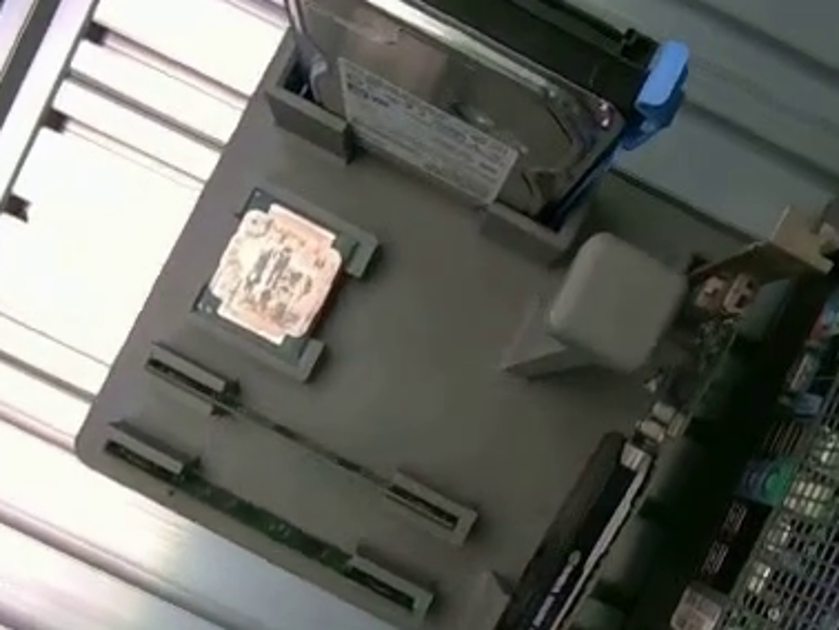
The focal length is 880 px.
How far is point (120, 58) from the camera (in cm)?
36.4
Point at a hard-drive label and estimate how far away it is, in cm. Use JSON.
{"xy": [391, 118], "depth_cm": 29.2}
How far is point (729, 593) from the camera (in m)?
0.317
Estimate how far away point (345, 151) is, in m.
0.343
